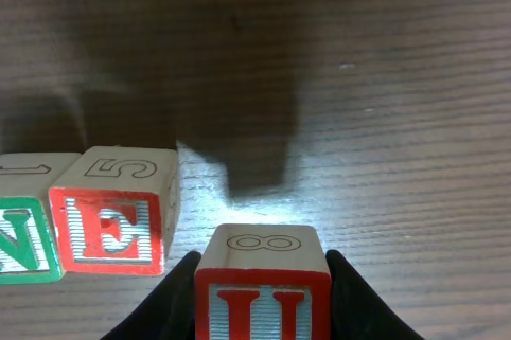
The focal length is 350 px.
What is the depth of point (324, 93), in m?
0.115
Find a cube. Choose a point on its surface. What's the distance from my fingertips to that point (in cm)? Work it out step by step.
Where the fingertips would meet: at (252, 271), depth ≈ 9.5 cm
Cube: at (112, 193), depth ≈ 9.2 cm
Forward = object depth - fingertip depth = 9.2 - 9.5 = -0.3 cm
Right of the fingertips ≈ -3.7 cm
Down from the fingertips ≈ -2.2 cm
Total distance = √(forward² + right² + down²) = √((-0.3)² + (-3.7)² + (-2.2)²) = 4.3 cm
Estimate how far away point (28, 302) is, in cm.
14.3
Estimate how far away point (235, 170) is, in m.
0.124
